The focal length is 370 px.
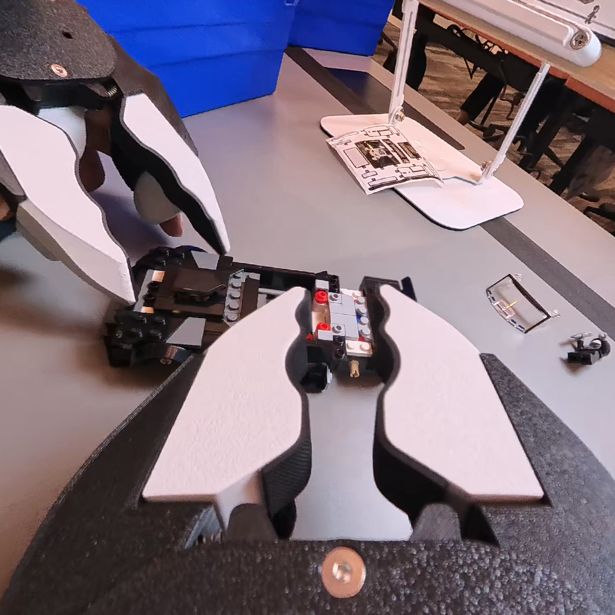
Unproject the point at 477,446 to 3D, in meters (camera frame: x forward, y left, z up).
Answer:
(0.067, -0.033, -0.027)

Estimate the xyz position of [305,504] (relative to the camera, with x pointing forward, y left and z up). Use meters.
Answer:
(0.162, 0.000, -0.088)

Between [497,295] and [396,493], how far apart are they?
0.865ft

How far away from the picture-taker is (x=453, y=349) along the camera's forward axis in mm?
92

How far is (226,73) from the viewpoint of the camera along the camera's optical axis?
384mm

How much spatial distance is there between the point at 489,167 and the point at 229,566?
0.449 m

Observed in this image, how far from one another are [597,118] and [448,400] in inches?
68.04

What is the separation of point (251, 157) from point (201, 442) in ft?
1.077

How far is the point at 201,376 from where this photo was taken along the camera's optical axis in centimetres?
9.0

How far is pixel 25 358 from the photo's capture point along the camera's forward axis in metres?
0.186

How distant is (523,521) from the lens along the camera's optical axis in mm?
55

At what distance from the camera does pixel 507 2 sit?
26.2cm

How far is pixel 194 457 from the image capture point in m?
0.071

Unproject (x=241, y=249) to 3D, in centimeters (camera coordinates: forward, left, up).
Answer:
(26.7, 4.4, 4.0)

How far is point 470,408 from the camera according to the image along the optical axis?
2.96 inches

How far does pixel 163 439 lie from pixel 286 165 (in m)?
0.328

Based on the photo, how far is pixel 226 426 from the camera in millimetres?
77
